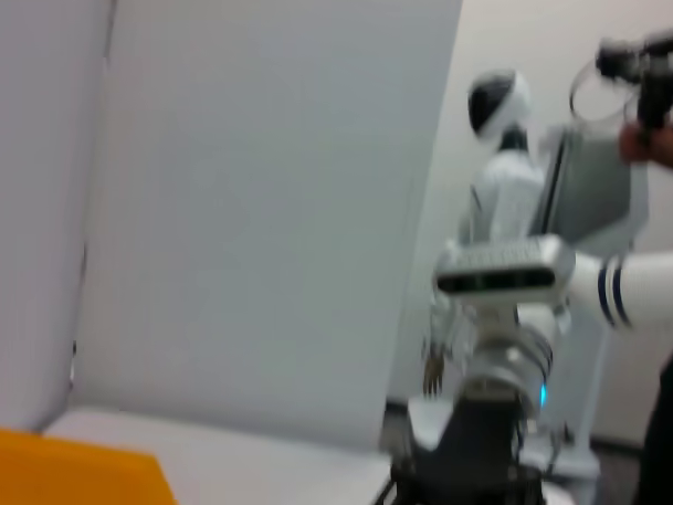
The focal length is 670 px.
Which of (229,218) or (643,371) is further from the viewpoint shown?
(643,371)

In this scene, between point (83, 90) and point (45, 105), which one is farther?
point (83, 90)

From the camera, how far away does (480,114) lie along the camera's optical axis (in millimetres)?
2003

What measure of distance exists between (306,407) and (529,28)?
80.06 inches

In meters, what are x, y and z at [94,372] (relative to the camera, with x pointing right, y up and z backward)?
(-0.311, -0.155, -0.864)

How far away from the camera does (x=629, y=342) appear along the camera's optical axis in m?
2.582

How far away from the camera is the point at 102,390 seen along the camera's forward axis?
2.843 feet

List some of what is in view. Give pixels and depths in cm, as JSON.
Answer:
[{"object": "yellow bin", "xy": [67, 473], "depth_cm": 48.4}]

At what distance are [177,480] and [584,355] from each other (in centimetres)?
161.3

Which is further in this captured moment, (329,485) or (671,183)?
(671,183)

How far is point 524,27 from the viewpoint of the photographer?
2.460m

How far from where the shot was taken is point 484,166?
197.8 centimetres

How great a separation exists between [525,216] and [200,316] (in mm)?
1216

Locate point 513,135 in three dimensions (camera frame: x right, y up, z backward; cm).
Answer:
(52.5, 34.9, -202.3)

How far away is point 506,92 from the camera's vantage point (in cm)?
194.4

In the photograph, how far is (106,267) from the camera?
2.758ft

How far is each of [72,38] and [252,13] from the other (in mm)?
201

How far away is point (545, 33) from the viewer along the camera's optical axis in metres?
2.461
